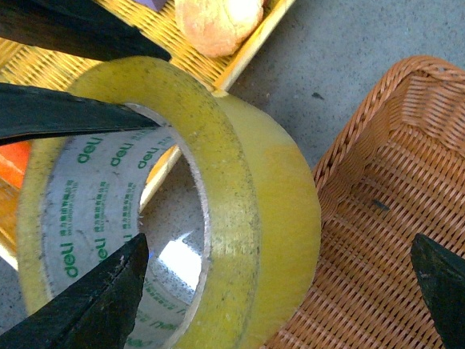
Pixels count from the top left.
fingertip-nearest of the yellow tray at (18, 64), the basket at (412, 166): the basket
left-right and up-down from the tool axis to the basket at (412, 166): 0.146 m to the right and 0.075 m down
